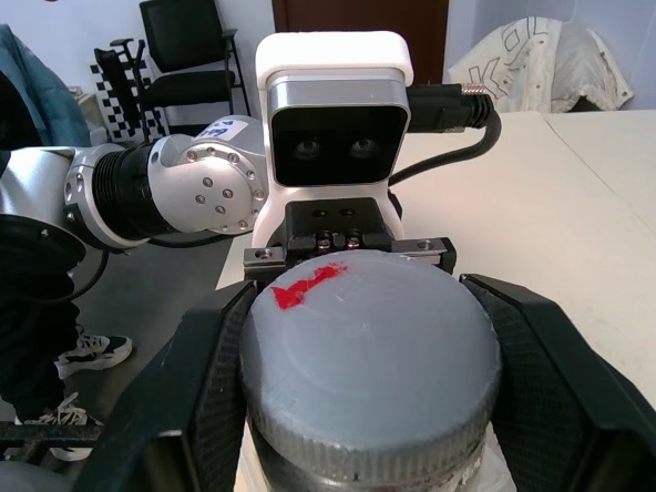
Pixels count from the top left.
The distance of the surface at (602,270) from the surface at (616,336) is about 7 cm.
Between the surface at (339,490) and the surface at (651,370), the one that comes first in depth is the surface at (339,490).
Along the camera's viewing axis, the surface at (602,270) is 36 cm out.
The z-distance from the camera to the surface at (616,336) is 30 cm.
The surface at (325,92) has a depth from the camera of 13 cm.
